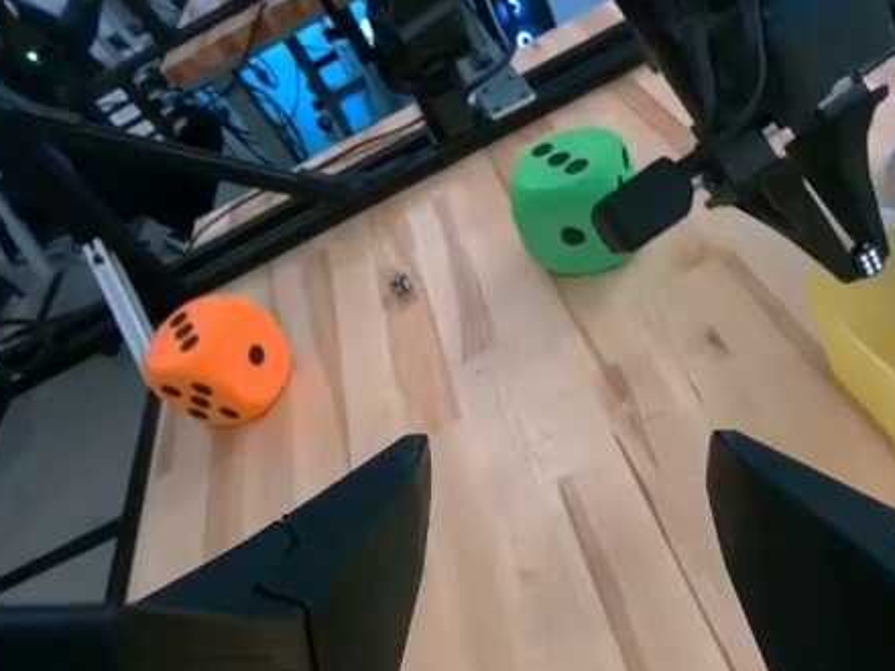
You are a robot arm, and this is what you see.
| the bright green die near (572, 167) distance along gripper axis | 380 mm |
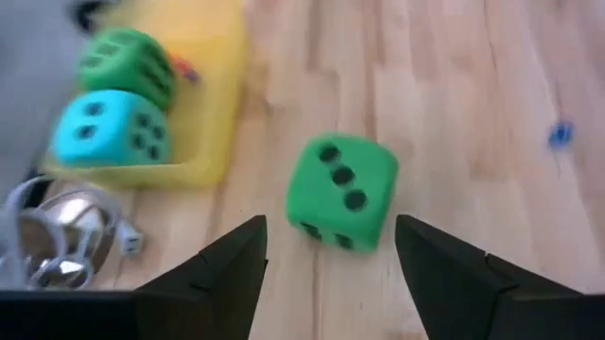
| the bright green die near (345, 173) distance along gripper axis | 122 mm |
